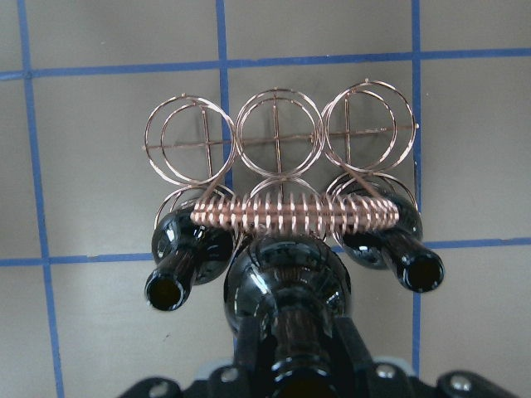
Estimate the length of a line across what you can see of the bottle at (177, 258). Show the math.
Actual size ≈ 6.2 cm
Edge pixels: (152, 239), (208, 281)
Size in pixels = √((208 - 152)² + (281 - 239)²) = 70 px
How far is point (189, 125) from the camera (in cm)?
47.7
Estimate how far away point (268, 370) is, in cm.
11.6
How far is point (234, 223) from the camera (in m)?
0.167
